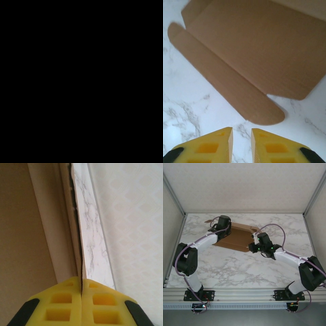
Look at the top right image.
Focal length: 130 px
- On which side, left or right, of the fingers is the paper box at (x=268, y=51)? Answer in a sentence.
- The lateral correction needed for the paper box at (x=268, y=51) is to the right.
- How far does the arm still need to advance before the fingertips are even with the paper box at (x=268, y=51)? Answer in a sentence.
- The along-axis distance from the fingertips to the paper box at (x=268, y=51) works out to 170 millimeters.
